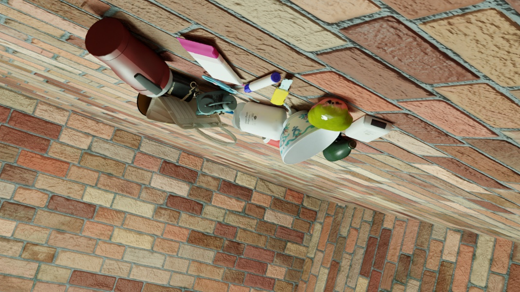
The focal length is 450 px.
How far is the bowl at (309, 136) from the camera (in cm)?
98.9
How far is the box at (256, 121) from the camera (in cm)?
106.5
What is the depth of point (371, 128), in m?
0.93
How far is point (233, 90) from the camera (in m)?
0.95
